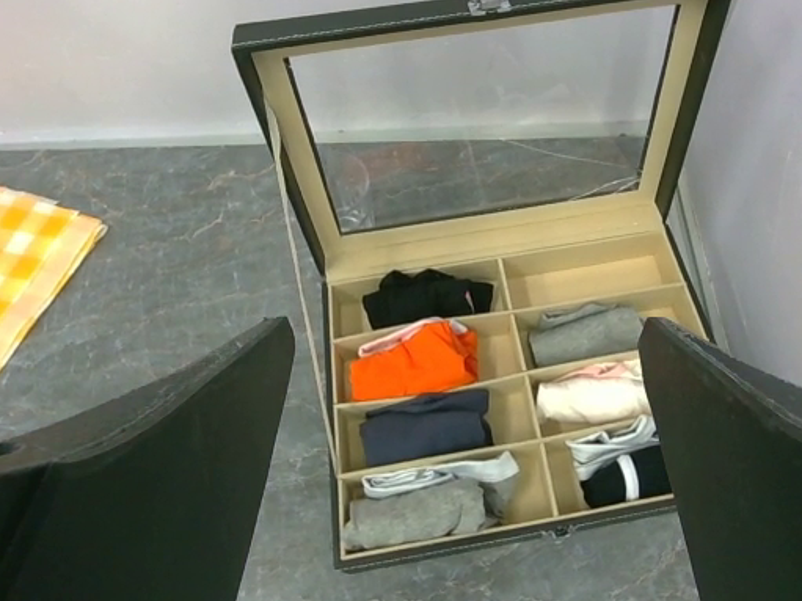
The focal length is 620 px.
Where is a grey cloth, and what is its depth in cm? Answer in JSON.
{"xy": [443, 509], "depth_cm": 45.4}
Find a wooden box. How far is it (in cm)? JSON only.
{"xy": [482, 68], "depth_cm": 64.3}
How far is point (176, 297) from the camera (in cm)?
62.3
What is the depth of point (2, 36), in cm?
63.3
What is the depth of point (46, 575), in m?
0.06
